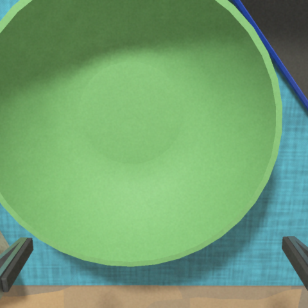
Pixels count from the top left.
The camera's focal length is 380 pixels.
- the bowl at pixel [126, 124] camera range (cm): 22.0
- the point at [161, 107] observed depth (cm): 21.7
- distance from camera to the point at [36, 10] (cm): 16.8
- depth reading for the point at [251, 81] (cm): 18.6
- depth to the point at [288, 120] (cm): 22.5
